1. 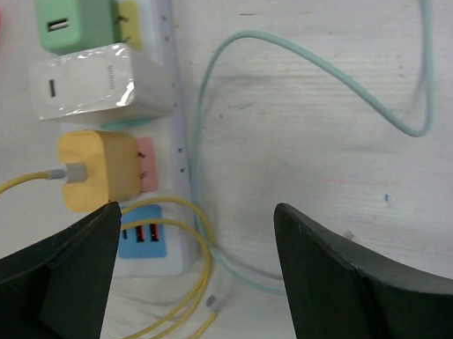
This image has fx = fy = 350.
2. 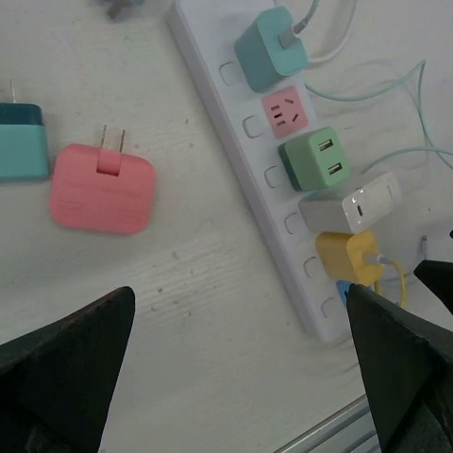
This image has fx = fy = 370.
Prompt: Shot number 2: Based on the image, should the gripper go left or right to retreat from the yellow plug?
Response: Left

